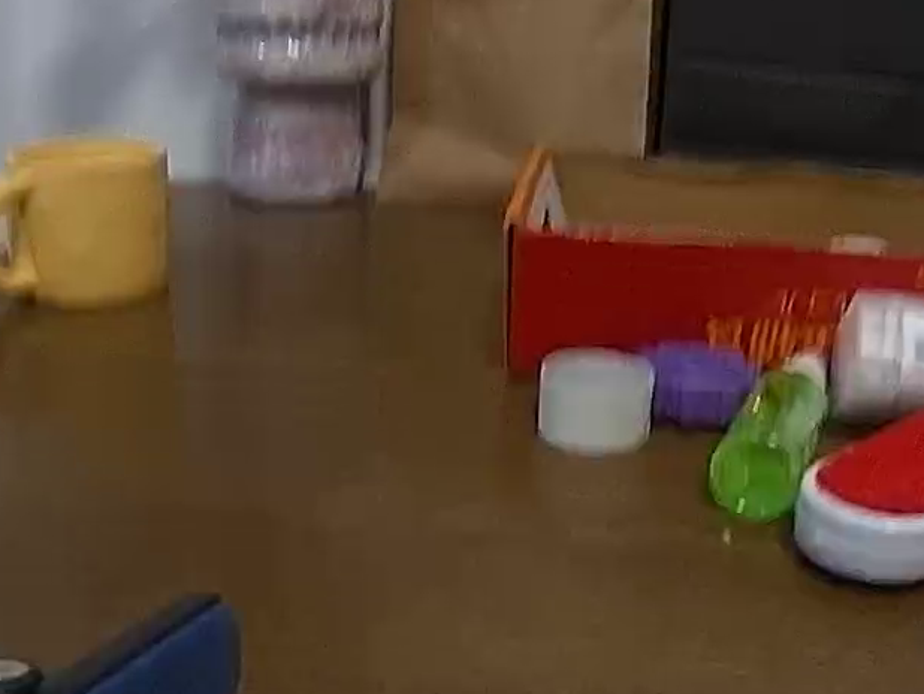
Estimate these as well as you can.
Find the distance between the yellow mug seen at 82,210 and the camera. In cm, please.

~54.1 cm

For a two-finger grasp, how wide is the white lid seen at 589,391, in cm?

~4.3 cm

